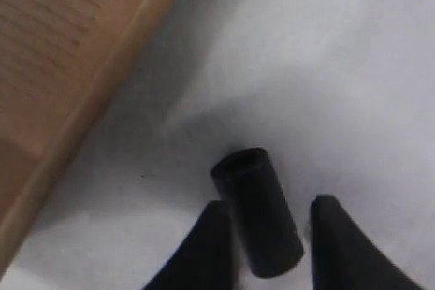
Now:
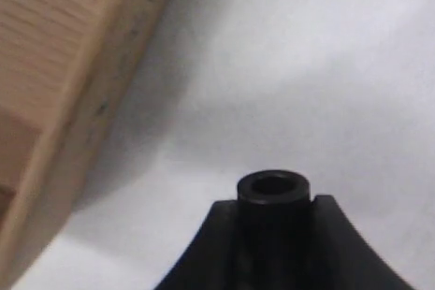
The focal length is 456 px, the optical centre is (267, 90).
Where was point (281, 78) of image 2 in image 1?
[364, 109]
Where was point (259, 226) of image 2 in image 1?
moved
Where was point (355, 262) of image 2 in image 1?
on the gripper
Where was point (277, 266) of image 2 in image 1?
moved
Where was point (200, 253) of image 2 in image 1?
on the gripper
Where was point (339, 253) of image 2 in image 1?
on the gripper
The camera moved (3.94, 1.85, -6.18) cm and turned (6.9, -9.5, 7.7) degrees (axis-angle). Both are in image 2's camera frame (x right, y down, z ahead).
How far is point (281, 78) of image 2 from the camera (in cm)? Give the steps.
Match in image 1: (364, 109)
Lens distortion: small
Without the rotation = (364, 109) rotated by (-6.9, 9.5, -7.7) degrees = (454, 148)
Parallax in x = 454 − 281 = 173 px
Pixels from centre = 454 − 267 = 187 px
Depth = (focal length × move right − pixels from centre × move ahead) / parallax = (456 × 3.94 − 187 × (-6.18)) / 173 = (1796.64 − (-1155.66)) / 173 = 2952.3 / 173 = 17.1 cm
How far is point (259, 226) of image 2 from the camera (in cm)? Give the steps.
Match in image 1: it moved, so can't triangulate
Estimated depth ≈ 10.1 cm
